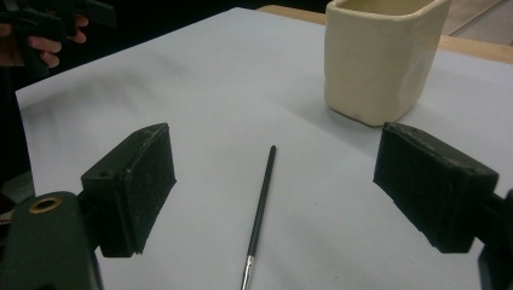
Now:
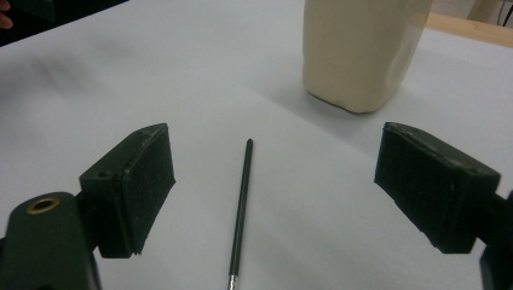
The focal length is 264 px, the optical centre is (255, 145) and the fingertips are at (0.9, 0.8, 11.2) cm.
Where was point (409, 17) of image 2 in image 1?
[417, 39]
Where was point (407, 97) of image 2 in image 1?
[424, 113]
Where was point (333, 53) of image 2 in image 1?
[350, 72]
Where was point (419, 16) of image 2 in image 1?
[429, 38]
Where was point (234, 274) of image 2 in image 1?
[251, 254]
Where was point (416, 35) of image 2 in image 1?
[429, 56]
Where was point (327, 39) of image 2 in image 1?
[344, 59]
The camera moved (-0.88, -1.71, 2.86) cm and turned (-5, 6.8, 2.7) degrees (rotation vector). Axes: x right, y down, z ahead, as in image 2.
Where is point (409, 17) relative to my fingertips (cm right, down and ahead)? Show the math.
Match in image 1: (417, 39)
Lens distortion: small
With the camera's turn undone = (417, 39) rotated by (5, -6.8, -2.7) degrees = (377, 12)
Disparity in x = 377 − 409 = -32 px
Pixels from centre = 377 − 255 = 122 px
Depth = (focal length × move right − pixels from centre × move ahead) ÷ disparity = (264 × (-0.88) − 122 × 2.86) ÷ (-32) = (-232.32 − 348.92) ÷ (-32) = -581.24 ÷ (-32) = 18.2 cm
Right of the camera ≈ 10.8 cm
Down from the camera ≈ -9.0 cm
Offset = (right, down, depth) − fingertips = (10.8, -9.0, 18.2) − (0.9, 0.8, 11.2) = (9.9, -9.8, 7.0) cm
Would closing now pinch that exact spot? no
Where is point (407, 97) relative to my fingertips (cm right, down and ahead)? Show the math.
Match in image 1: (424, 113)
Lens distortion: small
With the camera's turn undone = (424, 113) rotated by (5, -6.8, -2.7) degrees = (383, 85)
Disparity in x = 383 − 407 = -24 px
Pixels from centre = 383 − 255 = 128 px
Depth = (focal length × move right − pixels from centre × move ahead) ÷ disparity = (264 × (-0.88) − 128 × 2.86) ÷ (-24) = (-232.32 − 366.08) ÷ (-24) = -598.4 ÷ (-24) = 24.9 cm
Right of the camera ≈ 14.5 cm
Down from the camera ≈ -4.6 cm
Offset = (right, down, depth) − fingertips = (14.5, -4.6, 24.9) − (0.9, 0.8, 11.2) = (13.6, -5.4, 13.7) cm
Would closing now pinch that exact spot? no
